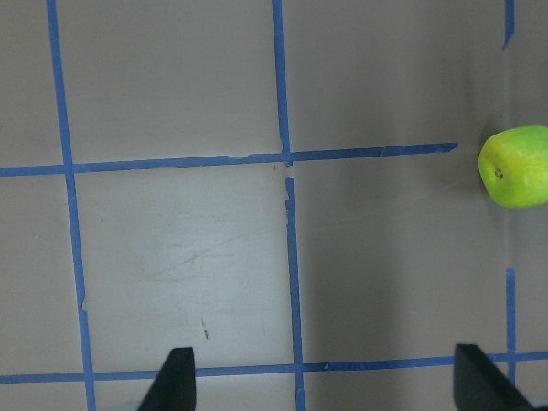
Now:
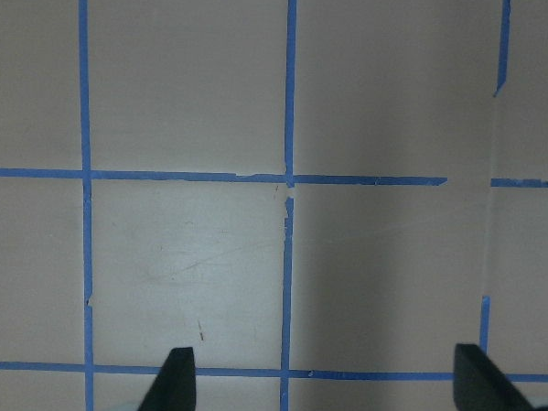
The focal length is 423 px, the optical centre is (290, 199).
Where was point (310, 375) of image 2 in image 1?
[326, 368]
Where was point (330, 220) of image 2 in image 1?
[335, 198]
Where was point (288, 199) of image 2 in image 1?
[288, 179]
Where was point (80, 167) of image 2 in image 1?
[60, 162]
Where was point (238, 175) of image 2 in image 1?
[231, 157]
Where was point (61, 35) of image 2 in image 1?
[30, 20]
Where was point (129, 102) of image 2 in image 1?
[108, 88]
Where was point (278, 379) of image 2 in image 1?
[292, 374]
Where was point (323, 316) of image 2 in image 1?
[335, 303]
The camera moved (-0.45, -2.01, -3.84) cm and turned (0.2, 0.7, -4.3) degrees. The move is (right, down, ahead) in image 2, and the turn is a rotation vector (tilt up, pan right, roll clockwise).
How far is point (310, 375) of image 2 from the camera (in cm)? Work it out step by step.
In image 1: (326, 368)
Lens distortion: small
With the camera's turn undone = (326, 368) rotated by (-0.2, -0.7, 4.3) degrees = (308, 372)
Parallax in y = 372 - 375 = -3 px, too small to triangulate
Estimated depth ≈ 51.6 cm
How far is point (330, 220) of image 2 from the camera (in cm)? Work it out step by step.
In image 1: (335, 198)
Lens distortion: small
With the camera's turn undone = (335, 198) rotated by (-0.2, -0.7, 4.3) degrees = (330, 203)
Parallax in y = 203 - 220 = -17 px
Pixels from centre = 203 - 199 = 4 px
Depth = (focal length · move down - pixels from centre · move ahead) / parallax = (423 · (-2.01) - 4 · (-3.84)) / (-17) = (-850.23 - (-15.36)) / (-17) = -834.87 / (-17) = 49.1 cm
